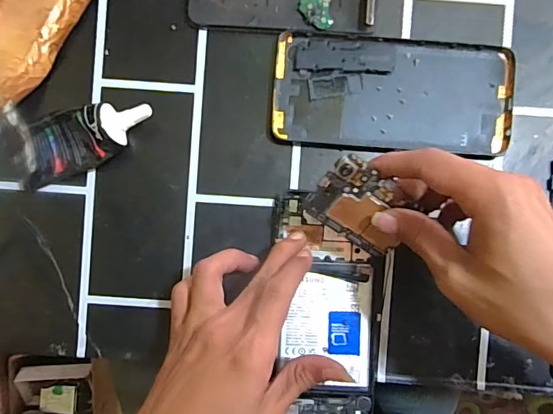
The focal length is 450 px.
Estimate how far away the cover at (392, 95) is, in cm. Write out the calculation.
Opposite edges: (272, 86), (513, 103)
True span: about 16.7 cm
Apparent span = sqrt((513 - 272)^2 + (103 - 86)^2) = 242 px
Depth = focal length * true span / apparent span = 450 * 16.7 / 242 = 31.1 cm
